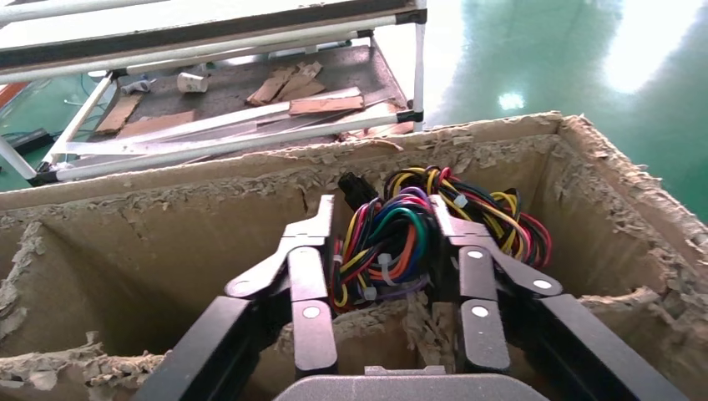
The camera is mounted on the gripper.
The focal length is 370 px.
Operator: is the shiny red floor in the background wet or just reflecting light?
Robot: the floor is green, not red
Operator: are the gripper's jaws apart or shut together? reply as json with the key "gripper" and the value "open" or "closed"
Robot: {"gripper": "open"}
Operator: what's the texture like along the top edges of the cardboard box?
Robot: the edges are rough and ragged, with torn bits of cardboard peeling off.
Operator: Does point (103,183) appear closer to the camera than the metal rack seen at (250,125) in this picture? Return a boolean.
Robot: True
